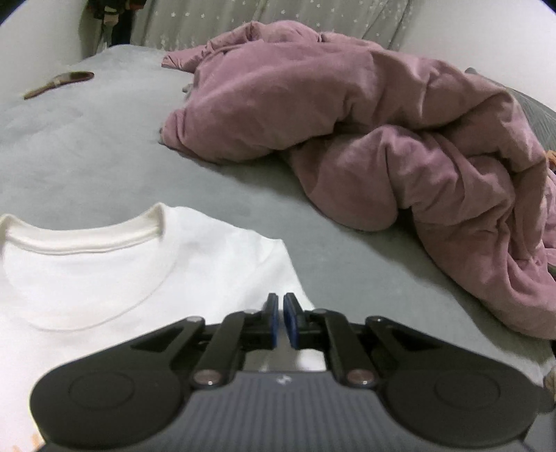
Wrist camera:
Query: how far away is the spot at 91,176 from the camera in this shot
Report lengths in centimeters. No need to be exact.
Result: Its depth is about 20 cm.
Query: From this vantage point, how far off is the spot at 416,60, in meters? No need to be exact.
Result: Maybe 0.19 m.
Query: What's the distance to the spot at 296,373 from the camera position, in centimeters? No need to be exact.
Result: The camera is 6 cm from the spot at 296,373.
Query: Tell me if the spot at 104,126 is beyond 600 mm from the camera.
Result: no
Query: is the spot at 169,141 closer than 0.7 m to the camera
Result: yes
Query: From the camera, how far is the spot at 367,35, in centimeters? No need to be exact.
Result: That's 177 cm.
